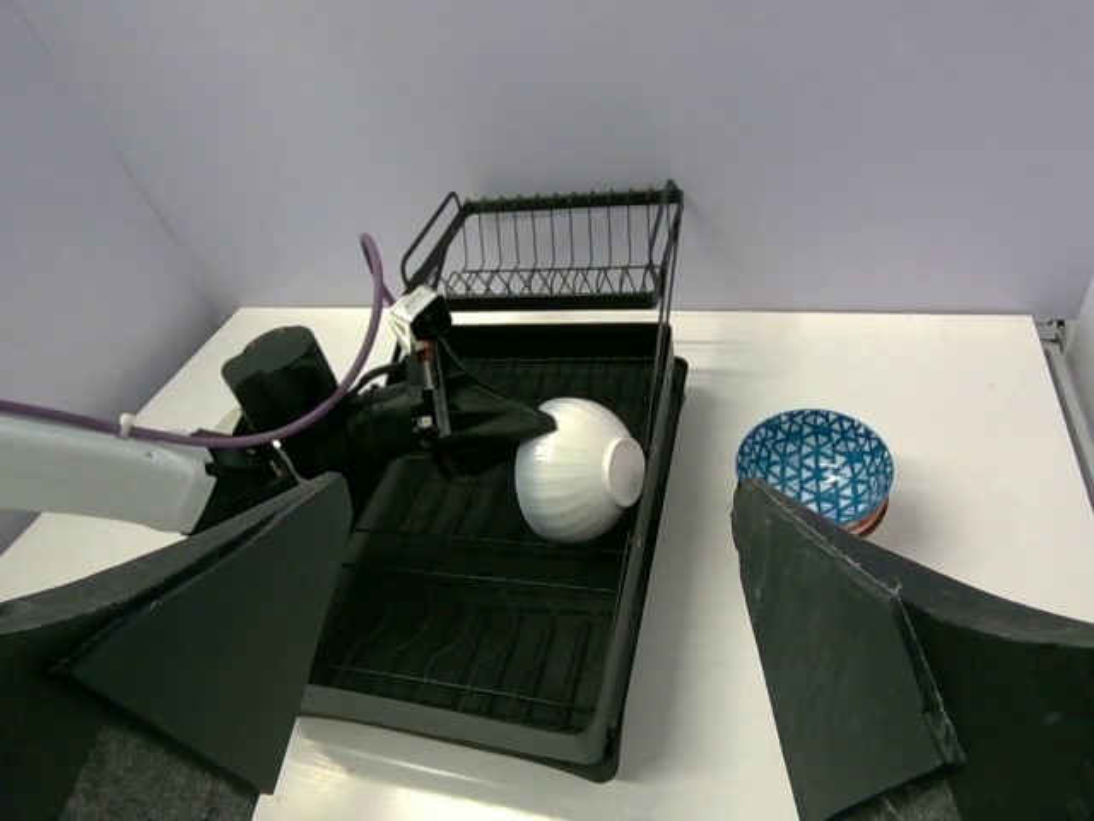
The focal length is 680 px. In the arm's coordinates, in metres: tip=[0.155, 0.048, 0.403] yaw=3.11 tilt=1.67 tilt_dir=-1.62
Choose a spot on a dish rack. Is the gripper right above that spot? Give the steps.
Dish rack: at (481, 633)
Spot straight below the gripper: below the picture
Offset right in the picture ~ -0.148 m
Offset up in the picture ~ 0.174 m
Picture right, in the arm's axes = (cos(yaw), sin(yaw)) = (cos(3.11), sin(3.11)) = (-1.000, 0.032)
Picture up, in the arm's axes = (-sin(yaw), cos(yaw)) = (-0.032, -1.000)
Move = offset right * picture right + offset up * picture up = -0.148 * (-1.000, 0.032) + 0.174 * (-0.032, -1.000) = (0.142, -0.179) m
New position = tip + move = (0.155, 0.048) + (0.142, -0.179) = (0.297, -0.131) m
Length of the move = sqrt(0.142**2 + (-0.179)**2) = 0.228 m
Lined up (within 0.02 m)? 0.228 >= 0.02, so no
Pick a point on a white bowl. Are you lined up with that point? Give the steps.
White bowl: at (578, 474)
Spot straight below the gripper: below the picture
Offset right in the picture ~ -0.043 m
Offset up in the picture ~ 0.236 m
Picture right, in the arm's axes = (cos(yaw), sin(yaw)) = (cos(3.11), sin(3.11)) = (-1.000, 0.032)
Picture up, in the arm's axes = (-sin(yaw), cos(yaw)) = (-0.032, -1.000)
Move = offset right * picture right + offset up * picture up = -0.043 * (-1.000, 0.032) + 0.236 * (-0.032, -1.000) = (0.035, -0.237) m
New position = tip + move = (0.155, 0.048) + (0.035, -0.237) = (0.190, -0.189) m
Length of the move = sqrt(0.035**2 + (-0.237)**2) = 0.240 m
Lined up (within 0.02 m)? 0.240 >= 0.02, so no
